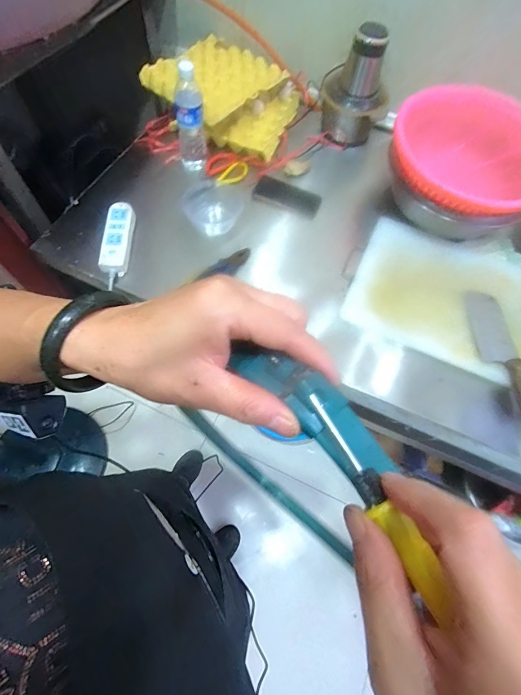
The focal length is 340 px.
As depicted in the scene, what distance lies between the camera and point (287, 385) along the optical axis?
0.586 feet

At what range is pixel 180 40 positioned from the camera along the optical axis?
3.664 feet

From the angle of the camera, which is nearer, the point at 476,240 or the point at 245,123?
the point at 476,240

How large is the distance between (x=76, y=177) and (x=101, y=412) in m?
1.14

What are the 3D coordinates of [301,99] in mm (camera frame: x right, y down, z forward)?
(123, -745, 1021)

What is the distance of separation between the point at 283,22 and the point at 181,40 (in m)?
0.49

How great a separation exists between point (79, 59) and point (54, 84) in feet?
0.41

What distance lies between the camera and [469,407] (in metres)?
0.67

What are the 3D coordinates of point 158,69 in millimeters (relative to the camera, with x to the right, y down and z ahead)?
(-281, -764, 935)

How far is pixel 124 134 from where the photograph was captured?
4.989 feet

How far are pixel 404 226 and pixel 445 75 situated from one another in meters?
0.48

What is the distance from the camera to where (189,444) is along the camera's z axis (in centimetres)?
136.5

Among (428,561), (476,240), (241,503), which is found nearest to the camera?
(428,561)

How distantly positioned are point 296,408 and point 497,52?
1.21 metres

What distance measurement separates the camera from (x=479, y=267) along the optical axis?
81.9 centimetres

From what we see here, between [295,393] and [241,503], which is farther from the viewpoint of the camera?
[241,503]

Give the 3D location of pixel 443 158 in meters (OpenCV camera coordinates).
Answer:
(0.479, -0.495, 0.892)

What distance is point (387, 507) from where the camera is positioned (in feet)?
0.49

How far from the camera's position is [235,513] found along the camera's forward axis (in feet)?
4.18

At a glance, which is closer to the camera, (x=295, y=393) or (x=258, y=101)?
(x=295, y=393)

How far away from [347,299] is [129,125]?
4.434ft

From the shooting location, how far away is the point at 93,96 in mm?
1260

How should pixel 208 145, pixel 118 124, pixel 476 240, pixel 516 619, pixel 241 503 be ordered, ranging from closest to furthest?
pixel 516 619
pixel 476 240
pixel 208 145
pixel 241 503
pixel 118 124
